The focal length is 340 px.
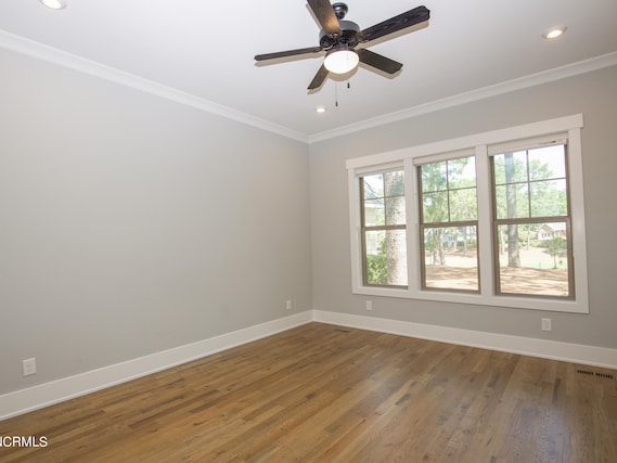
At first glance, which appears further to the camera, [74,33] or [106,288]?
[106,288]

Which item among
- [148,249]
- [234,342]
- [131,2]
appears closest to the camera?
[131,2]

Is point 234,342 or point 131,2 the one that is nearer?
point 131,2

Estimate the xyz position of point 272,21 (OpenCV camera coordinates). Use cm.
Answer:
(-27, -156, 252)

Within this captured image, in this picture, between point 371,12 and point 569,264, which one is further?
point 569,264

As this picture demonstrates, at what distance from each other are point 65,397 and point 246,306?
204cm

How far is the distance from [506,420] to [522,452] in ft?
1.23

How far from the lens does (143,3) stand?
2.29 m

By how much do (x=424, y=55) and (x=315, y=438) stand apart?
3.22m

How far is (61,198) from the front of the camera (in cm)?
281

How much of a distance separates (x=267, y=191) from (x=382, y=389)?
9.42ft

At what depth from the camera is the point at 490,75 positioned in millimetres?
3547

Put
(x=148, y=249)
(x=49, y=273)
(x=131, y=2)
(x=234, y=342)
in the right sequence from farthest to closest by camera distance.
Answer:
(x=234, y=342)
(x=148, y=249)
(x=49, y=273)
(x=131, y=2)

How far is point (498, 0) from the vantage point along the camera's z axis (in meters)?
2.42

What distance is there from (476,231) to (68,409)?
4375 millimetres

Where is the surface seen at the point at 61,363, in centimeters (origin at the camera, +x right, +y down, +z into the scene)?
(-205, 110, 276)

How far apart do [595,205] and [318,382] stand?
313 centimetres

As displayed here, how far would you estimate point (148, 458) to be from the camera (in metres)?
2.01

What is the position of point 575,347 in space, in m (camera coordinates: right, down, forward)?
(2.62, 1.14, 3.45)

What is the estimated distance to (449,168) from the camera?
4305mm

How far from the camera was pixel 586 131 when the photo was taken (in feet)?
11.2

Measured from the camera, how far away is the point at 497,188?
3991 millimetres

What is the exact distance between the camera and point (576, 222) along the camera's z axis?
3443mm
